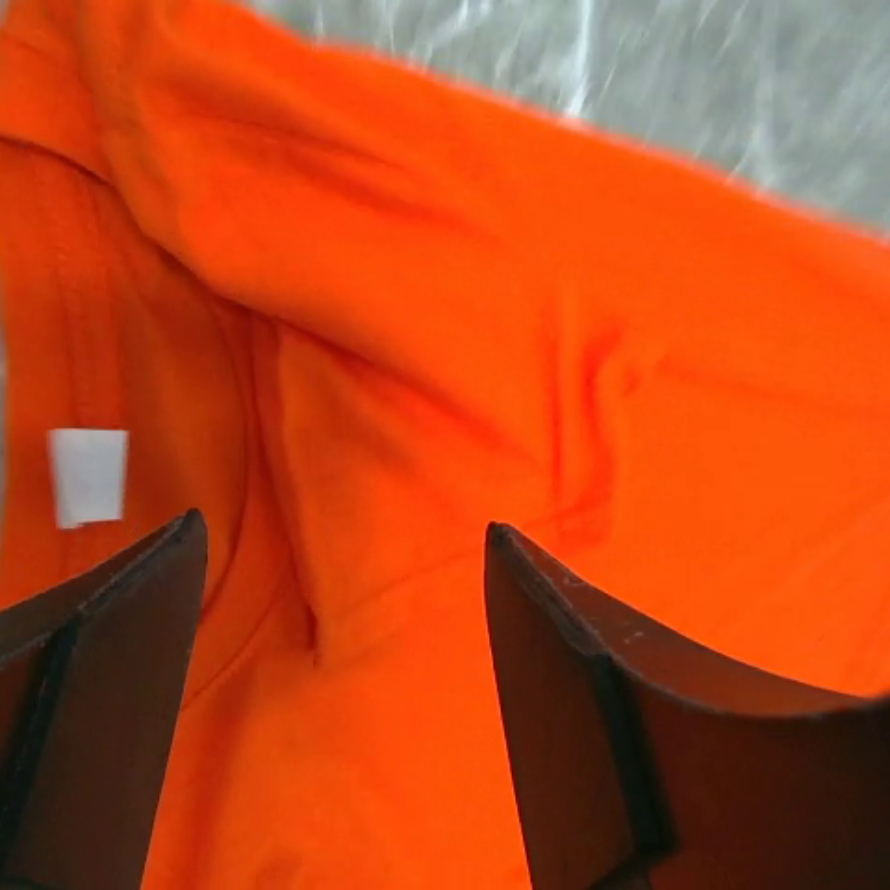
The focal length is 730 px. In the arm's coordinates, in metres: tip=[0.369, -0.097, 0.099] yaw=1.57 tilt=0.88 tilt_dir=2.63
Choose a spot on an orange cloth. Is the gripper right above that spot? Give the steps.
Orange cloth: at (384, 310)
Where the gripper would land: (219, 474)
Offset right in the picture ≈ 0.053 m
Offset up in the picture ≈ 0.049 m
Picture right, in the arm's axes = (cos(yaw), sin(yaw)) = (cos(1.57), sin(1.57)) = (0.001, 1.000)
Picture up, in the arm's axes = (-sin(yaw), cos(yaw)) = (-1.000, 0.001)
Move = offset right · picture right + offset up · picture up = 0.053 · (0.001, 1.000) + 0.049 · (-1.000, 0.001) = (-0.049, 0.053) m
New position = tip + move = (0.369, -0.097) + (-0.049, 0.053) = (0.320, -0.044) m
Length of the move = √((-0.049)² + 0.053²) = 0.072 m
Lined up (within 0.02 m)? 0.072 ≥ 0.02, so no
